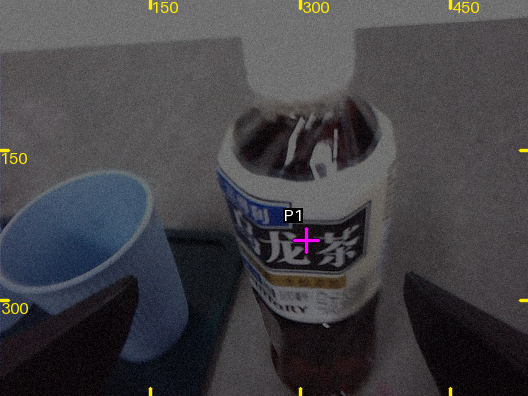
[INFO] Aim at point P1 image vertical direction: Up
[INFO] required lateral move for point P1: Right
